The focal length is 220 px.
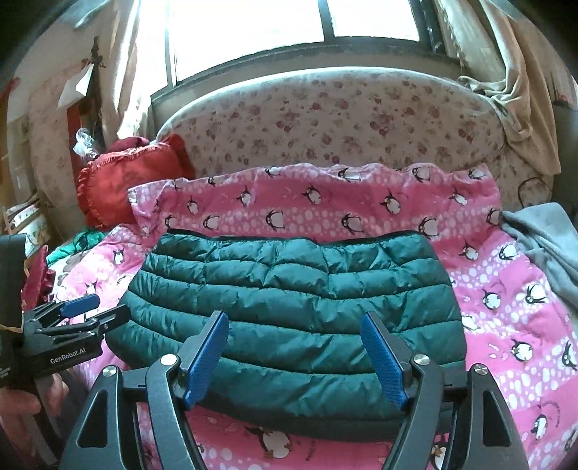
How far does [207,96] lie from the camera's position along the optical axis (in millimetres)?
555

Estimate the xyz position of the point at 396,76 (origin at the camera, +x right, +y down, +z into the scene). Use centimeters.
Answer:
(24.5, -41.4, 35.3)

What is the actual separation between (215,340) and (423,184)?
18.17 inches

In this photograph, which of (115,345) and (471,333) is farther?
(471,333)

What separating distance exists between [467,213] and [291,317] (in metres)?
0.406

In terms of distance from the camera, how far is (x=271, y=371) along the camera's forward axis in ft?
0.527

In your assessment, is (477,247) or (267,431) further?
(477,247)

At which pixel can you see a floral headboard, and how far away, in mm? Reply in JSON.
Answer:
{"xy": [325, 115], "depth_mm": 443}

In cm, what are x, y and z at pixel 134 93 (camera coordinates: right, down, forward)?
(-71.1, -73.5, 62.4)

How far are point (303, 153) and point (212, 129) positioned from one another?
0.291 metres

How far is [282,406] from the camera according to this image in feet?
0.455

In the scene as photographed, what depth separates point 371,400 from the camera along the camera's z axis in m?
0.131

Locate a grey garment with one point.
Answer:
[545,246]

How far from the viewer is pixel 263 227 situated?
19.62 inches

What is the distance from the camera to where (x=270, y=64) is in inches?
25.58

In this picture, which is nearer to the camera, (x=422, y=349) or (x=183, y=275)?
(x=422, y=349)

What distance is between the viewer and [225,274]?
0.241m

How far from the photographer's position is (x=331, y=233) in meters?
0.455

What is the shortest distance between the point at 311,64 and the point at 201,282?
851 millimetres
